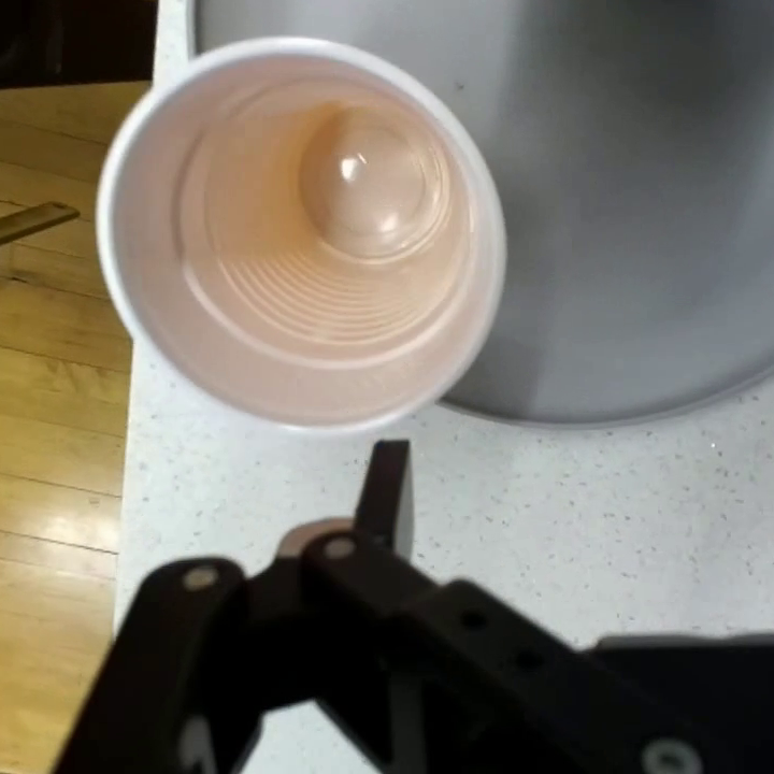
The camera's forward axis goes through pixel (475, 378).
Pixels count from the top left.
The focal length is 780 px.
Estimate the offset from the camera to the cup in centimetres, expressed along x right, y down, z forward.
(-6.3, -5.3, 28.5)
